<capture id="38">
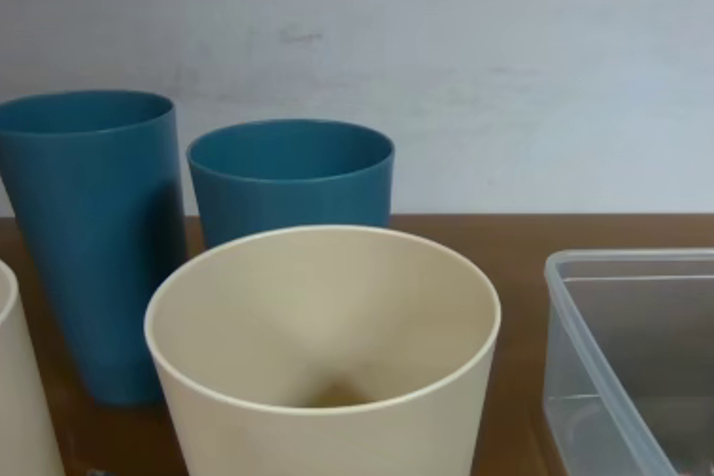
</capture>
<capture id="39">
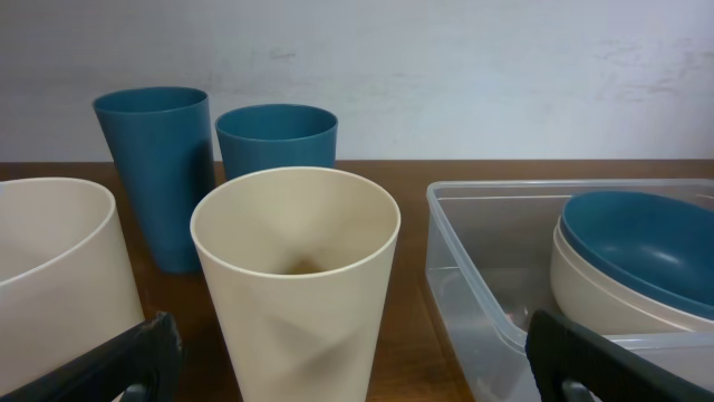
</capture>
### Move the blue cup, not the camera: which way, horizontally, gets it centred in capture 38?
right

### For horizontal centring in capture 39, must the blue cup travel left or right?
right

